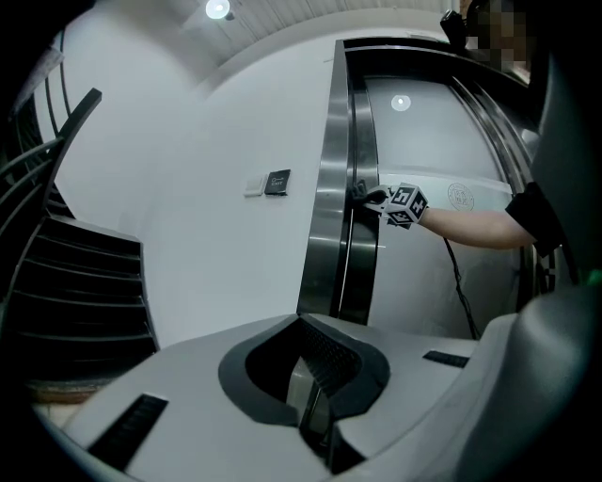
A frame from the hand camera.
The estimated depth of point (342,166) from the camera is 33.2 centimetres.
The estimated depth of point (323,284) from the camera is 29.2 centimetres.
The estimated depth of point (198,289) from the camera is 51.5 centimetres.
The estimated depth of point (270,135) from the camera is 55.0 centimetres.
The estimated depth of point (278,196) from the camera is 43.7 centimetres.
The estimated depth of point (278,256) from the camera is 38.4 centimetres.
